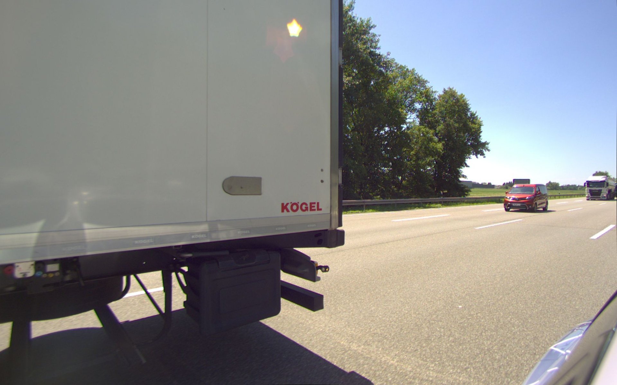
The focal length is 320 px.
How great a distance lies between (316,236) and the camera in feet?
32.2

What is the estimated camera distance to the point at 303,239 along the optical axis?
932 centimetres

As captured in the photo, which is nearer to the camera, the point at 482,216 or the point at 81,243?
the point at 81,243

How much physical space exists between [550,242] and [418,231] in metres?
3.66

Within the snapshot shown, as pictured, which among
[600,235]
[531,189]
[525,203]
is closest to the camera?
[600,235]

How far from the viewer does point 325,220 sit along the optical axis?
48.8 ft

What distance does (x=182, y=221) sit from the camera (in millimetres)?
1913

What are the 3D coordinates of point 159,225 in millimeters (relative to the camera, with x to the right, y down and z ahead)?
(-833, 204, 1836)

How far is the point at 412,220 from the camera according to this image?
15.0 meters

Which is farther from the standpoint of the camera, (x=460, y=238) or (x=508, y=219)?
(x=508, y=219)

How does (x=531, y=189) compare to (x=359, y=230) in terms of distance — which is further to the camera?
(x=531, y=189)

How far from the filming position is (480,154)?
48.1 meters

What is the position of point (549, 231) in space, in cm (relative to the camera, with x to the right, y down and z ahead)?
(857, 142, 1117)

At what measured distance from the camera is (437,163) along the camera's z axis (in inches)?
1553

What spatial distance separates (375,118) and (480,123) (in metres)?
49.1

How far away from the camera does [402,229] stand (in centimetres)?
1138

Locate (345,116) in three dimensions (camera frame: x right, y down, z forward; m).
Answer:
(0.38, -0.64, 2.94)

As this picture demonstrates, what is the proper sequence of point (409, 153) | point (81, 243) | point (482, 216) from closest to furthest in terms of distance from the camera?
point (81, 243) < point (482, 216) < point (409, 153)

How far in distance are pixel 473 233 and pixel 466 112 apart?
3912cm

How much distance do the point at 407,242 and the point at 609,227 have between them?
9396mm

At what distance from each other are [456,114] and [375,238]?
42382 millimetres

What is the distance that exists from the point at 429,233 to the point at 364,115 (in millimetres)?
8486

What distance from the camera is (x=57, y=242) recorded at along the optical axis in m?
1.49
